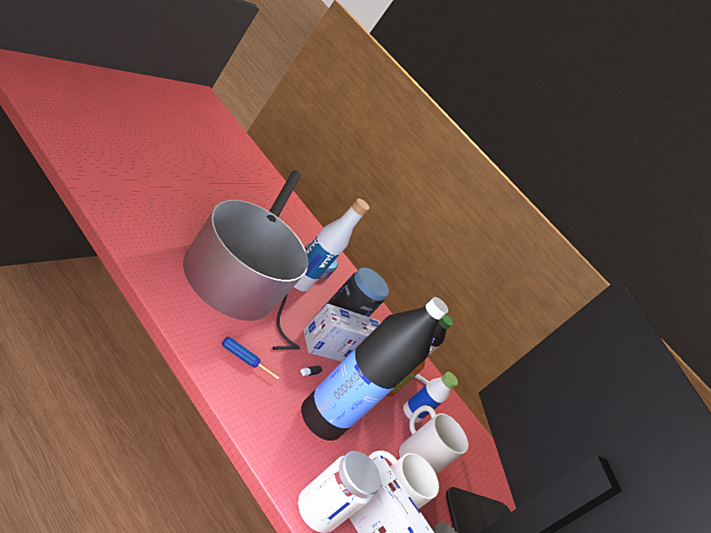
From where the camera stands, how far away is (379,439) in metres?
1.10

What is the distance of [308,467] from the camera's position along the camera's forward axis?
95.6 centimetres

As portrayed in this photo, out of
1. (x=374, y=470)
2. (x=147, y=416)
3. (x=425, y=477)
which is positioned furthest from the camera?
(x=147, y=416)

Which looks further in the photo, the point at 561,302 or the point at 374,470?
the point at 561,302

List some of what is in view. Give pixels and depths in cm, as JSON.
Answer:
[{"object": "screwdriver", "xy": [243, 354], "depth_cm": 101.7}, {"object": "box", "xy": [337, 332], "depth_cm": 112.5}, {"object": "jar", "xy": [339, 491], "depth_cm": 83.3}, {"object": "bottle", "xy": [371, 370], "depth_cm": 93.3}]

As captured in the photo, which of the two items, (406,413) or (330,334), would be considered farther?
(406,413)

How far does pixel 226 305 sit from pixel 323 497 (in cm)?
38.0

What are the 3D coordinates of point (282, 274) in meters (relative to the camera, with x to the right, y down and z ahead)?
(-0.144, 0.015, 1.200)

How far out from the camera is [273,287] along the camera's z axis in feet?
3.46

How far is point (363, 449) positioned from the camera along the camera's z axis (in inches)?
41.80

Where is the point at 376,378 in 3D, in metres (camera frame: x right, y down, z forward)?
(0.032, 0.173, 0.936)

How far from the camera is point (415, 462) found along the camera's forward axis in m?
1.00

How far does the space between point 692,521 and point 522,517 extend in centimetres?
27.3

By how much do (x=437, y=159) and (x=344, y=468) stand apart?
1007mm

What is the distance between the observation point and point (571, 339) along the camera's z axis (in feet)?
3.67

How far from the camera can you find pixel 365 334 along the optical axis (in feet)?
3.79

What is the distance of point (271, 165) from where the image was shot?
158.1cm

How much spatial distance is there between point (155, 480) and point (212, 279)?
2.563 ft
